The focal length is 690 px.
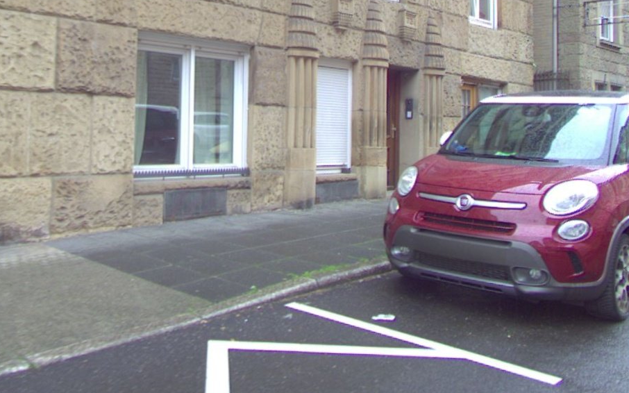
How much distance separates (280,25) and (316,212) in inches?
97.7

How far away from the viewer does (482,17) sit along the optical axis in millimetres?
14751

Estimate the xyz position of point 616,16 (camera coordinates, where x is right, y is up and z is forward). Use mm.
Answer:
(8335, 4970, 21177)

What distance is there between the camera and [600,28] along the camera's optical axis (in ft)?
63.8

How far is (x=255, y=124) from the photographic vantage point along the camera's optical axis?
9.26 meters

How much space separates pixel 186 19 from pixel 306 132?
2.56 m

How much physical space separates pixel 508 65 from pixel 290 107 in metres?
7.13

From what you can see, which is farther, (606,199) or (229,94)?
(229,94)

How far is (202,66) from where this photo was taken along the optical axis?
30.6 ft

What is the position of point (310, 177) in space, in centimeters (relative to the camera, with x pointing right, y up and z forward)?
(-7, 26, 989)

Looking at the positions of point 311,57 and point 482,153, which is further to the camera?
point 311,57

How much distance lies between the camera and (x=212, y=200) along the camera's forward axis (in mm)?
8911

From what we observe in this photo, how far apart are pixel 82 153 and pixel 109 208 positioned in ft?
2.31

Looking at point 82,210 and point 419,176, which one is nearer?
point 419,176

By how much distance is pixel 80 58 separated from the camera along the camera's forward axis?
22.7 ft

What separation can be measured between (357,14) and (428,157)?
17.0ft

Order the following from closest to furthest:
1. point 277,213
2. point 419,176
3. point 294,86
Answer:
point 419,176 < point 277,213 < point 294,86

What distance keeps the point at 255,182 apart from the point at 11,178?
3619 millimetres

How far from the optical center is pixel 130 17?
738 centimetres

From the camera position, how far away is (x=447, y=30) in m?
13.2

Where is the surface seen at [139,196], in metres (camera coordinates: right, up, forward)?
(-1.99, -0.03, 7.75)

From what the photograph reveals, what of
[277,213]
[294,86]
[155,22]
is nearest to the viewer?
[155,22]

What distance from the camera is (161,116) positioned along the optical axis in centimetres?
1167
